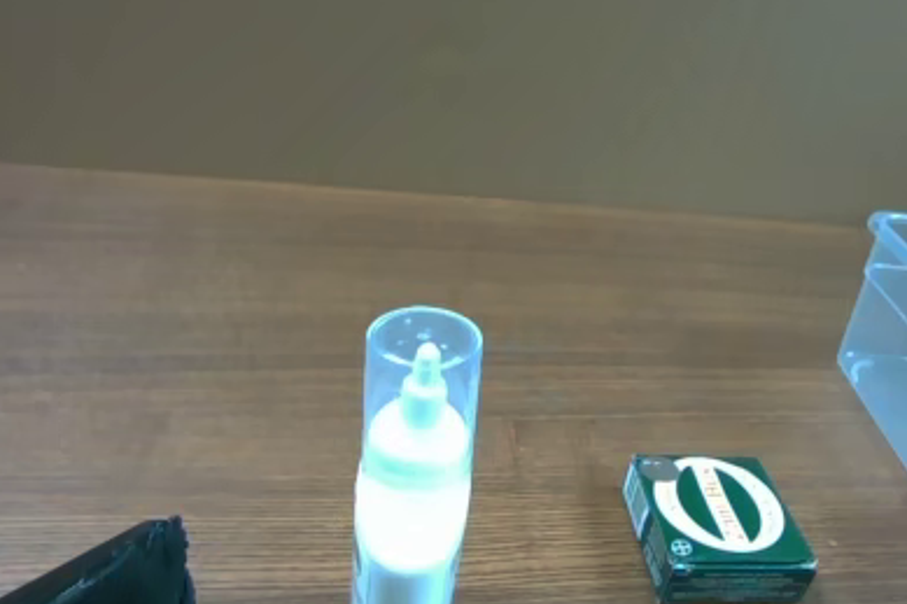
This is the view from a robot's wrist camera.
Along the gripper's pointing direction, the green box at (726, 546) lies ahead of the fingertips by 15.6 centimeters.
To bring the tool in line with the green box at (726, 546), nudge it right.
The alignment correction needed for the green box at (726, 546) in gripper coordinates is 6.7 centimeters right and 15.2 centimeters down.
